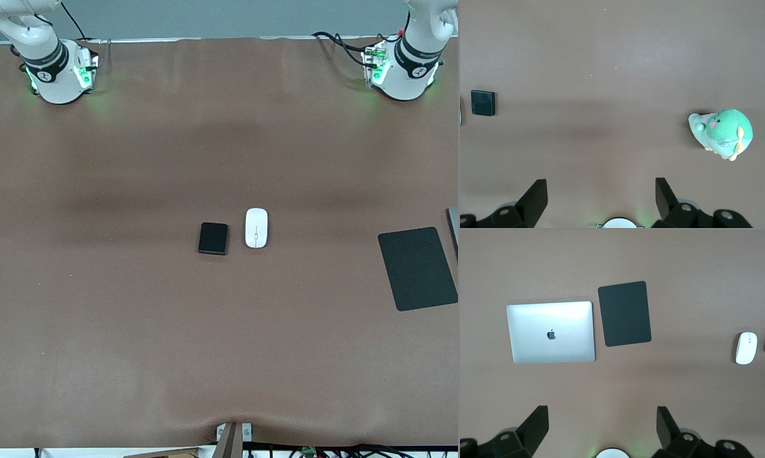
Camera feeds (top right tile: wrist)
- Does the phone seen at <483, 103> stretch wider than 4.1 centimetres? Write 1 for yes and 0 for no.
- 1
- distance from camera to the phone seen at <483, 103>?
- 61.7 centimetres
